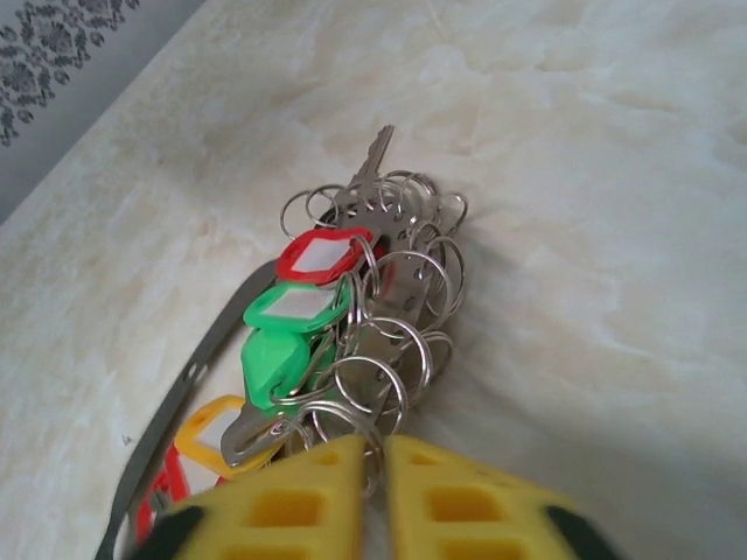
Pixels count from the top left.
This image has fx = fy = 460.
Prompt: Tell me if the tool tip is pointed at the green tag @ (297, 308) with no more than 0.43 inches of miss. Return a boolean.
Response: false

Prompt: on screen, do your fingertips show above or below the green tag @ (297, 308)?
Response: below

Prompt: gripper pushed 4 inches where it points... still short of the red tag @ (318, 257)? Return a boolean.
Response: false

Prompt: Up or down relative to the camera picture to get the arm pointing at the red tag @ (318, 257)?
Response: up

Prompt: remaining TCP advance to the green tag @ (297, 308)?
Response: 2.1 inches

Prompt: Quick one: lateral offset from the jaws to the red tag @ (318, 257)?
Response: left by 0.7 inches

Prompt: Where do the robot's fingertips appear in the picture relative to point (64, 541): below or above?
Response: above

